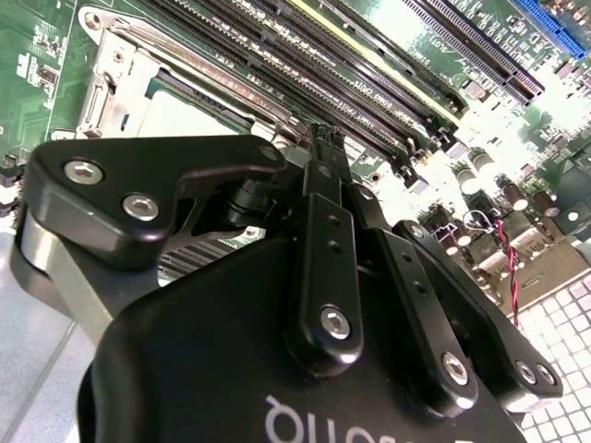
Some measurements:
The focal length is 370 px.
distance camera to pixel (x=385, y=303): 9.1 centimetres.
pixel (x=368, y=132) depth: 15.1 centimetres.
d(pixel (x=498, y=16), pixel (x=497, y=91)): 2.7 centimetres.
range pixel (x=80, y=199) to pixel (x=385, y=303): 7.1 centimetres.
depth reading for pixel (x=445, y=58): 13.3 centimetres.
